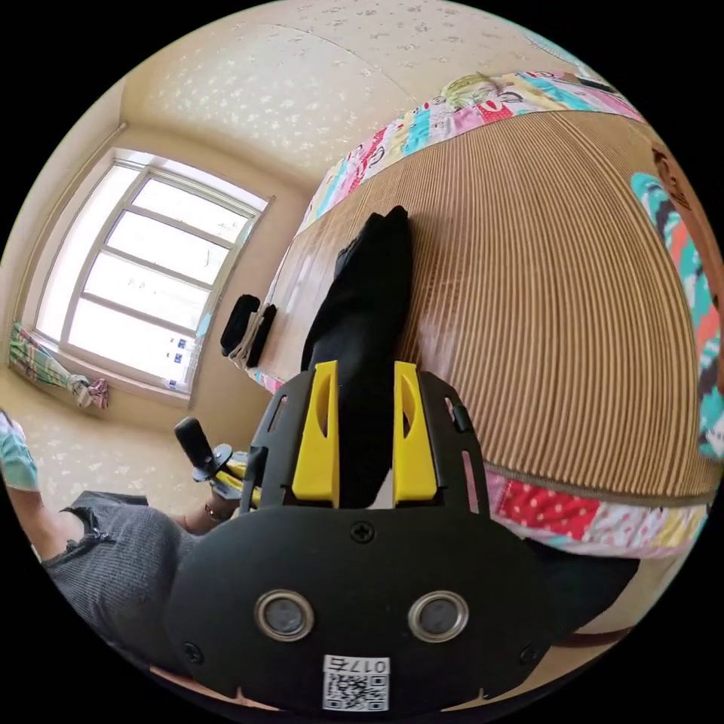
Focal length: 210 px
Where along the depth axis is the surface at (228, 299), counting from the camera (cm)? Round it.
149
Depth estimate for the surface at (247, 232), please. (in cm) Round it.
147
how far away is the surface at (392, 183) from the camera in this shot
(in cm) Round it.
50
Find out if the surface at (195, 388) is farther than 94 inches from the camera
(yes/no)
no
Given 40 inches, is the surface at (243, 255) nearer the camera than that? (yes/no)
no
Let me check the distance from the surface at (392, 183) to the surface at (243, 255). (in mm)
1499
